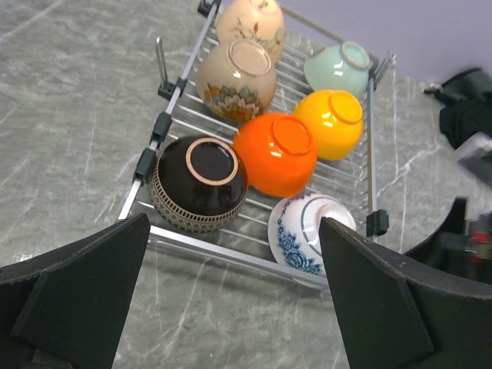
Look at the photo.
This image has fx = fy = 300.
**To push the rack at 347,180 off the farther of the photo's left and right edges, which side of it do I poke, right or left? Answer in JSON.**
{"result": "right"}

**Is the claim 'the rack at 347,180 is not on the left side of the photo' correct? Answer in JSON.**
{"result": "yes"}

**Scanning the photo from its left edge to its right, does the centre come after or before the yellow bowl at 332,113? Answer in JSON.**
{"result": "before"}

